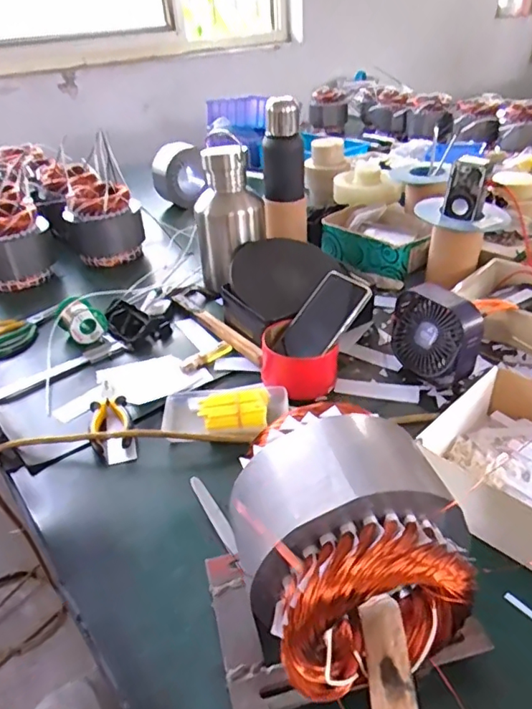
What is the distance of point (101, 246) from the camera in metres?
1.11

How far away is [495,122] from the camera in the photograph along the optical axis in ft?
5.53

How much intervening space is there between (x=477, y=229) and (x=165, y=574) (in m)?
0.73

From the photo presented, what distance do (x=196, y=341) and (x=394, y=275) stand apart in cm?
40.7

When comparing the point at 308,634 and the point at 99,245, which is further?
the point at 99,245

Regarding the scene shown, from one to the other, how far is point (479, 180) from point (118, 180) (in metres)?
0.74

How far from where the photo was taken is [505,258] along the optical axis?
0.93m

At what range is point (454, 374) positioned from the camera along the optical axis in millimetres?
699

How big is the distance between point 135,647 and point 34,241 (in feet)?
2.84

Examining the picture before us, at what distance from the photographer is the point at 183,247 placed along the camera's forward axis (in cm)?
119.7

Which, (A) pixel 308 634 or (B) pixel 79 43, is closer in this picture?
(A) pixel 308 634

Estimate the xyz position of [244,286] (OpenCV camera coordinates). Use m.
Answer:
(-0.037, -0.116, 0.896)

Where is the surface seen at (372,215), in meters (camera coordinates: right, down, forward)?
(0.225, -0.294, 1.113)

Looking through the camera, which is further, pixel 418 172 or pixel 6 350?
pixel 418 172

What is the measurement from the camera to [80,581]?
1.659ft

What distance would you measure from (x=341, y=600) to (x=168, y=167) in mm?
1270

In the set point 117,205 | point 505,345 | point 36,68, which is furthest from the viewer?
point 36,68

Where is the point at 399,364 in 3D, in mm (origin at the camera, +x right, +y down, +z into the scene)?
(196, 14, 777)

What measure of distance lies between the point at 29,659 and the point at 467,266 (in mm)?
1285

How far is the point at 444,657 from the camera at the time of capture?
39.8cm

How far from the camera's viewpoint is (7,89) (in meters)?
1.90

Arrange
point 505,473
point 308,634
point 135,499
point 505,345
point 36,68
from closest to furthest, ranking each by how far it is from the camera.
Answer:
point 308,634 < point 505,473 < point 135,499 < point 505,345 < point 36,68

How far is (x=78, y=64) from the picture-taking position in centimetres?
197.4
